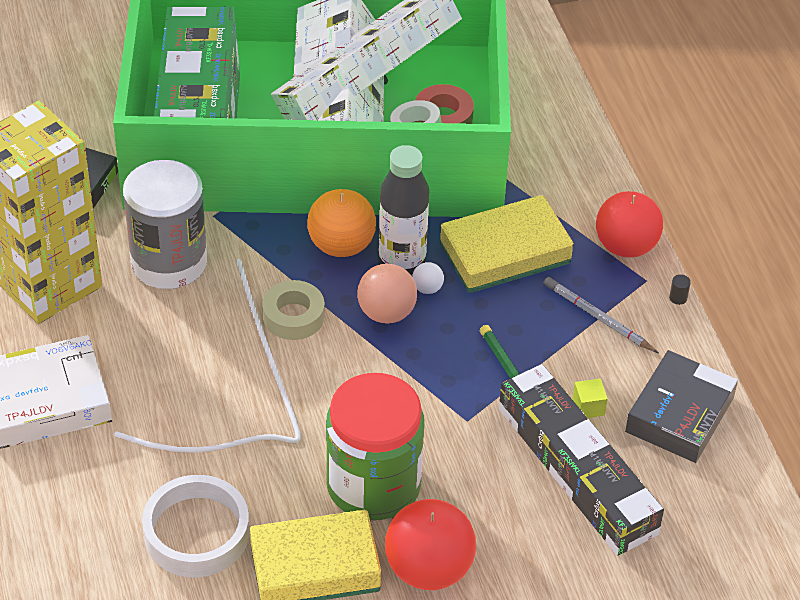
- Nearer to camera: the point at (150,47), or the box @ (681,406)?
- The box @ (681,406)
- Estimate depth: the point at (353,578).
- 1.76 m
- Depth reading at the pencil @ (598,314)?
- 1.99 m
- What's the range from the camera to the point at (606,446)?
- 1.85 m
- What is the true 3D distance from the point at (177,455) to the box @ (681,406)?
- 0.46 m
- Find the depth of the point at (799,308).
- 3.24 m
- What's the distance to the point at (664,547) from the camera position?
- 1.83 m
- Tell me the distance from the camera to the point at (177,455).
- 1.88 m
